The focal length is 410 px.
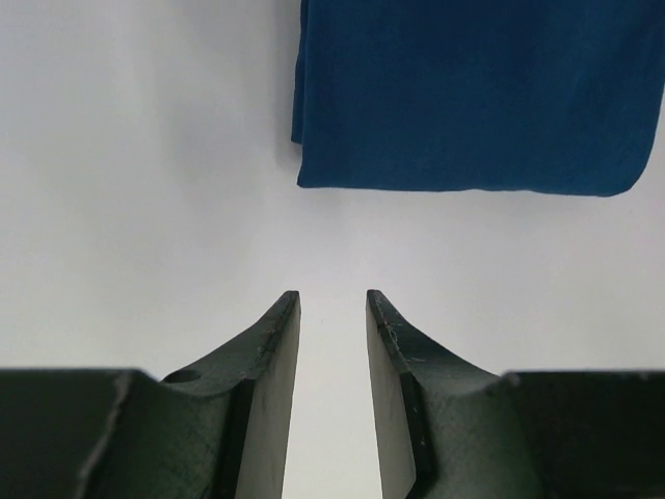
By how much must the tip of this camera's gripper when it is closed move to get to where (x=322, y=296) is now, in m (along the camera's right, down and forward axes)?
(-0.004, 0.009, 0.099)

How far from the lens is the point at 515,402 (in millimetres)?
36

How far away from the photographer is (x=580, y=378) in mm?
32

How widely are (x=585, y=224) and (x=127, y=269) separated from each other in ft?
0.948

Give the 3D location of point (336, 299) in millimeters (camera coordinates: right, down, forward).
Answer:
(3, 29, 250)

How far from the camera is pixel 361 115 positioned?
7.59 inches

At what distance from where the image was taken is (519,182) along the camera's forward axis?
217mm

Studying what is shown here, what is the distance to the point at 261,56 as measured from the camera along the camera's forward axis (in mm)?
206

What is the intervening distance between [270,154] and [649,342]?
31.6 cm

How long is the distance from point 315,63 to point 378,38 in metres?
0.031

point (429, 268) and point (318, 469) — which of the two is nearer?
point (429, 268)

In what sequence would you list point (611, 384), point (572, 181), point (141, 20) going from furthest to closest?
point (572, 181), point (141, 20), point (611, 384)

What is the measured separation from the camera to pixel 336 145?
0.199 metres

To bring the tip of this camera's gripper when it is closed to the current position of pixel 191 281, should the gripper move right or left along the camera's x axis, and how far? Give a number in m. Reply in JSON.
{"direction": "left", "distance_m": 0.079}

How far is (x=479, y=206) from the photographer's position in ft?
0.813

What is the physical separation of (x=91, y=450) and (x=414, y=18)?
19.8cm

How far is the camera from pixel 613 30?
0.635ft

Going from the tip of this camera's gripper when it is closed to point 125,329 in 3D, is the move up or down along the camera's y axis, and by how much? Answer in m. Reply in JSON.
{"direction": "down", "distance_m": 0.027}

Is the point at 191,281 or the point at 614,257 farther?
the point at 614,257

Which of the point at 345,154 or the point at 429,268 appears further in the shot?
the point at 429,268

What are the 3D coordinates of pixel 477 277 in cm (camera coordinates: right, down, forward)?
(9.6, 1.5, 26.1)

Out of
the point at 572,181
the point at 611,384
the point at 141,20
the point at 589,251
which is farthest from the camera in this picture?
the point at 589,251

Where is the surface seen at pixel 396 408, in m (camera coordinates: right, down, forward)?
(0.014, 0.033, 0.084)

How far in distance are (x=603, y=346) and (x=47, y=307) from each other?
0.373m

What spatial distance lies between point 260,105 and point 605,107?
0.592 ft

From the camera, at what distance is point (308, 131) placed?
0.639ft

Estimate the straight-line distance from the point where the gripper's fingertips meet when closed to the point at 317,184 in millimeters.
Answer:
81
